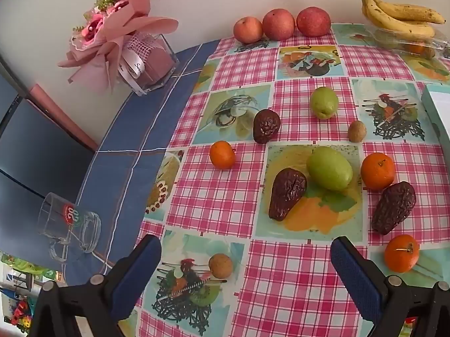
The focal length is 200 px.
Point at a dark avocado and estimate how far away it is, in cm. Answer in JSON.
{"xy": [287, 193], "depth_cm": 19.2}
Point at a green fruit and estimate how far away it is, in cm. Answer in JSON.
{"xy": [329, 168], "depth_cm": 18.2}
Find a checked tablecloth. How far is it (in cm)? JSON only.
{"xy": [290, 301], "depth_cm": 16.3}
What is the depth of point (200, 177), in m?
0.270
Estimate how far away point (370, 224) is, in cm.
17.3
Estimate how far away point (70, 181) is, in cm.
94.8
